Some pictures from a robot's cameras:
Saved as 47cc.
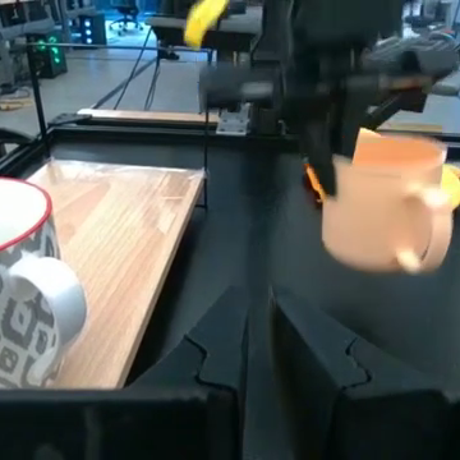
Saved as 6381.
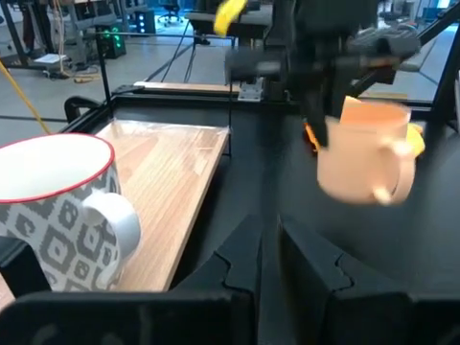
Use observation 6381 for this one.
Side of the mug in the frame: right.
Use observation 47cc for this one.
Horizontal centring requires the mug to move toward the left.
